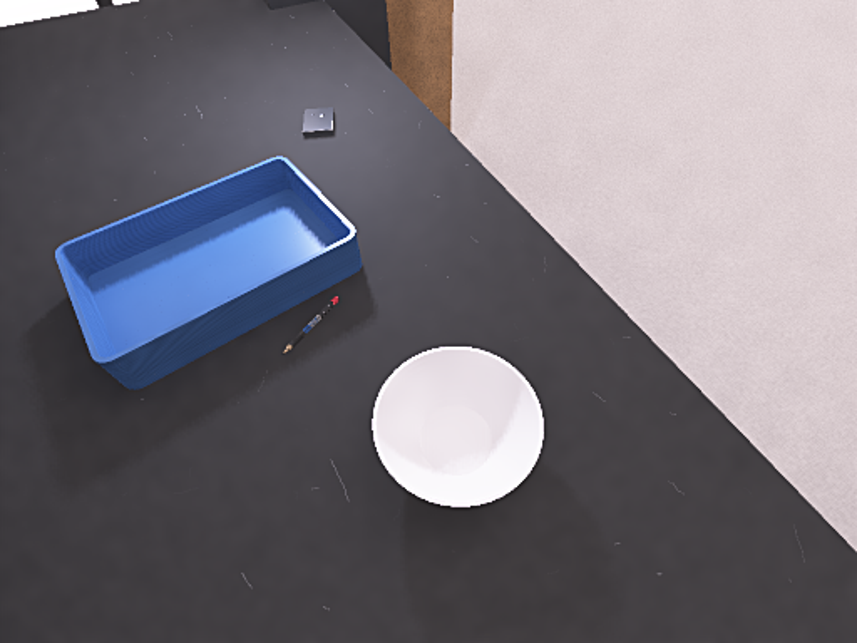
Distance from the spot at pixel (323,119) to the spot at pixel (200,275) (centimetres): 39.4
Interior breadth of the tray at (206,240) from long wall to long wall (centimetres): 21.3
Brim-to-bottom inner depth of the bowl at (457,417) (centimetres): 5.3
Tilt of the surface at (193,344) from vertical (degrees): 0
